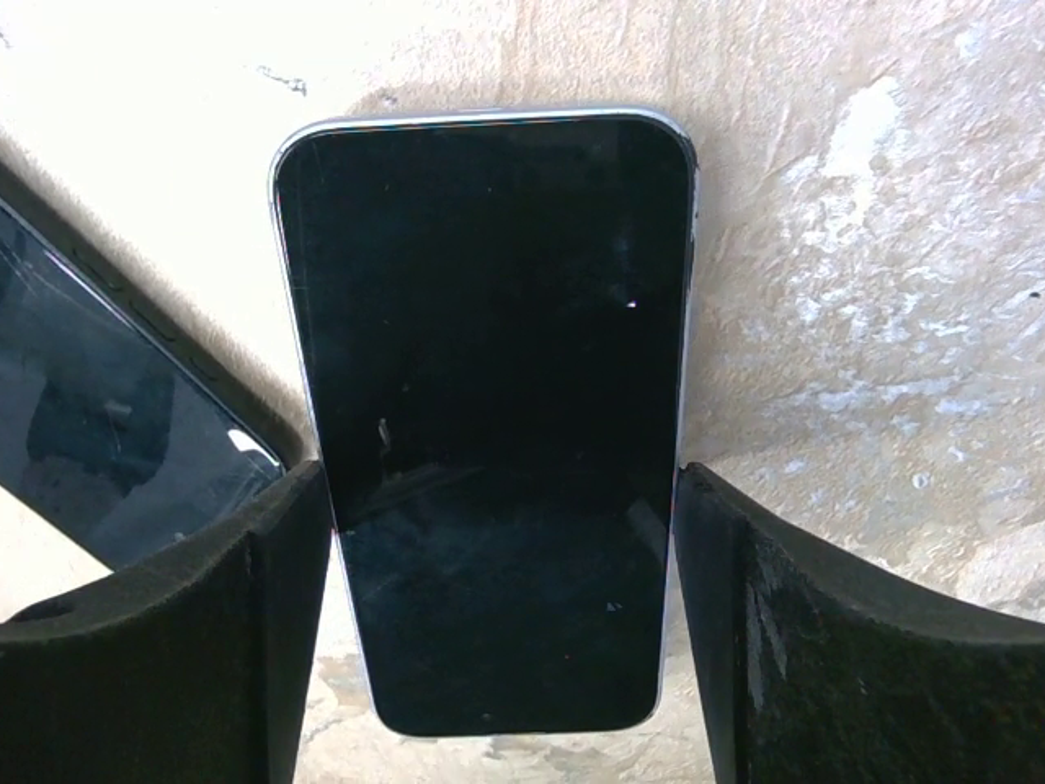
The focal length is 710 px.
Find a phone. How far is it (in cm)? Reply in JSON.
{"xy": [487, 229], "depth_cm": 11.7}
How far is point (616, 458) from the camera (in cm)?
13.8
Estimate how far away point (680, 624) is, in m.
0.18
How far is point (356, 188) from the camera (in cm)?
11.5
